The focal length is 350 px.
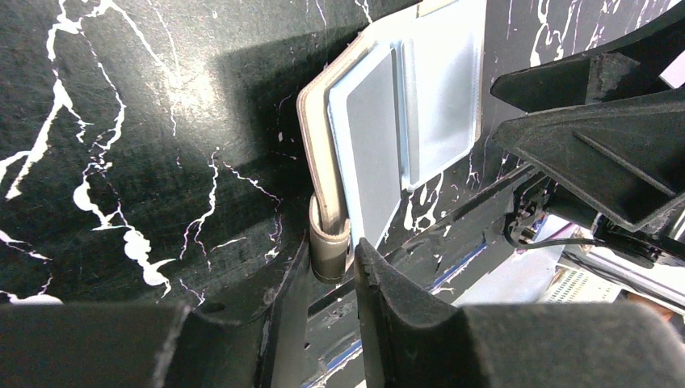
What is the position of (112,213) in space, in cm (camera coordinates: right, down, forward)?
(-7.7, 0.6, 12.0)

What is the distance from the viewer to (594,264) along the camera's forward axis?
670 millimetres

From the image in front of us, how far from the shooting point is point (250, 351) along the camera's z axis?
0.050 meters

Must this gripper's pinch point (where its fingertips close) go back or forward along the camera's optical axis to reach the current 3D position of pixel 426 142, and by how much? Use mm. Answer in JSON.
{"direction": "forward", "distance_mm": 50}

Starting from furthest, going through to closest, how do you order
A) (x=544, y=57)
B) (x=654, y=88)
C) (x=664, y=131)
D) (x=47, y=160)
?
(x=544, y=57) → (x=654, y=88) → (x=664, y=131) → (x=47, y=160)

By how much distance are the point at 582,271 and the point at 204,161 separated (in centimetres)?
86.4

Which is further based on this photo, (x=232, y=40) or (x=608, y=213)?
(x=608, y=213)

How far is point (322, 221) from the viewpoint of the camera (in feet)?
0.461

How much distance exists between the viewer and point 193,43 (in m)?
0.114

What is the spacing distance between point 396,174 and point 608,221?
331 millimetres

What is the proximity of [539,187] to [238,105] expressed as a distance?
383 mm

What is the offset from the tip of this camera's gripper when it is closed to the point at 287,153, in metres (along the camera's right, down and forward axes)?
(-0.019, -0.037, 0.009)

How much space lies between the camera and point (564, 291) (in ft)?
2.450

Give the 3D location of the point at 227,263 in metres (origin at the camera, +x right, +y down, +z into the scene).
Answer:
(-0.050, 0.031, 0.161)

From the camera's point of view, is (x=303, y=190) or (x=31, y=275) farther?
(x=303, y=190)

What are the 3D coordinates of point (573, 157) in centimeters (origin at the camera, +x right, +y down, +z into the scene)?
(11.8, -2.0, 17.2)

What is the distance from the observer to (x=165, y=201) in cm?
13.0

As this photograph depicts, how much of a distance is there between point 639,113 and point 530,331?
17.1 cm

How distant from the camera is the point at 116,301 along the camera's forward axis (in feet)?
0.437

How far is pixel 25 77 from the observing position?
9.2cm

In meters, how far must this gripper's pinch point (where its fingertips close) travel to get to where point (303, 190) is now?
0.035

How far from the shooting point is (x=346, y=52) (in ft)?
0.454

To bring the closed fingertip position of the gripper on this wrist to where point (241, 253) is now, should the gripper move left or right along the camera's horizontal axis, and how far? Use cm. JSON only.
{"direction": "left", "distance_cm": 4.2}

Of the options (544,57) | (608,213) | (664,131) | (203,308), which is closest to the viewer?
(203,308)

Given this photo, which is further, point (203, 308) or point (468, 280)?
point (468, 280)

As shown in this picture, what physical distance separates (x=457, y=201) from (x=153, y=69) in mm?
248

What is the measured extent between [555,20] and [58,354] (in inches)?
13.84
